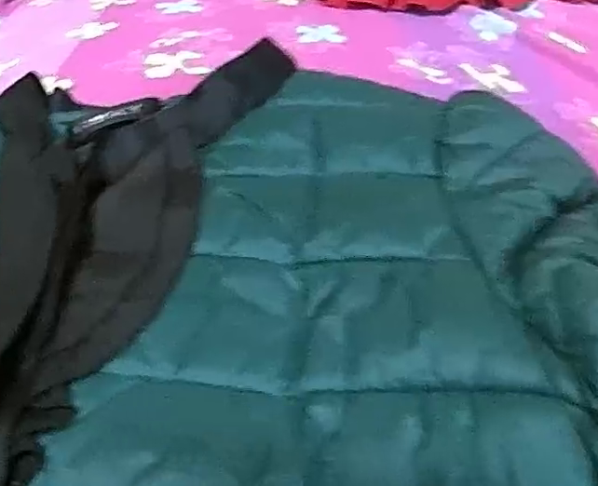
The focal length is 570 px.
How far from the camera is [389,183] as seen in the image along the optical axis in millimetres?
232

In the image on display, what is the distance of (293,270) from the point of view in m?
0.20

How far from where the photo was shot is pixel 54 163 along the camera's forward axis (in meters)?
0.24

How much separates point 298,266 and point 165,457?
0.278 ft

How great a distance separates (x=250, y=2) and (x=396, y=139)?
28.3cm

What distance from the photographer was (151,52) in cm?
40.1

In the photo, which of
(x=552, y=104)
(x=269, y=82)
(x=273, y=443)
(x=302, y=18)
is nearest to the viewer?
(x=273, y=443)

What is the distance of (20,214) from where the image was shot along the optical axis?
223mm

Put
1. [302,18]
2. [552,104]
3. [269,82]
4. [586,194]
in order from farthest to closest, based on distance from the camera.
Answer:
[302,18], [552,104], [269,82], [586,194]

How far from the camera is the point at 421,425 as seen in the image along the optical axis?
15.4 cm

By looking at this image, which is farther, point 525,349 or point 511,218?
point 511,218

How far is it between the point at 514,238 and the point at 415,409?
0.08 meters

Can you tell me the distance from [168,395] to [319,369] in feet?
0.16

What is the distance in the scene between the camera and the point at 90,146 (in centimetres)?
25.2

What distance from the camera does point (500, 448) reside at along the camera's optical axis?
5.67 inches

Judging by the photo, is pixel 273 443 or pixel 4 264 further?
pixel 4 264

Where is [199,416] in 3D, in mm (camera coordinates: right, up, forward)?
(-30, -52, 163)

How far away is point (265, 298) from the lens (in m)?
0.20

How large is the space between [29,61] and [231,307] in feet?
1.10

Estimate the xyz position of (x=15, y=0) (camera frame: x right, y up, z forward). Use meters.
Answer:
(-0.298, 0.277, 0.527)

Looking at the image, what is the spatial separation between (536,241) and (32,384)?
7.05 inches

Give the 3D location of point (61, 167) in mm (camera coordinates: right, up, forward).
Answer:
(-106, 37, 241)

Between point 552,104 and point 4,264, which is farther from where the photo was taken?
point 552,104
